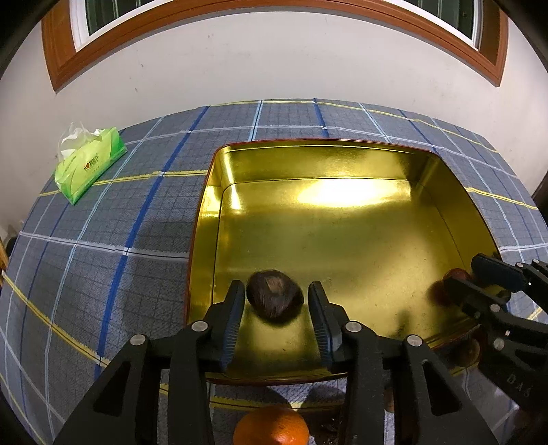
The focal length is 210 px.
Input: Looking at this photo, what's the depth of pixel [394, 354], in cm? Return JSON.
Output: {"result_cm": 6.1}
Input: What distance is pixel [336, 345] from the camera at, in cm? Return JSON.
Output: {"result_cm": 6.9}
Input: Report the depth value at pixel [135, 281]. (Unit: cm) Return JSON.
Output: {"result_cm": 15.0}
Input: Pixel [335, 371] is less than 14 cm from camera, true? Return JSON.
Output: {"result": true}
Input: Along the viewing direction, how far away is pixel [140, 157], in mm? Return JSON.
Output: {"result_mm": 262}
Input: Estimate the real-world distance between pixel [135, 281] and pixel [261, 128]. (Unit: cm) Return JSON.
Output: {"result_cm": 25.5}
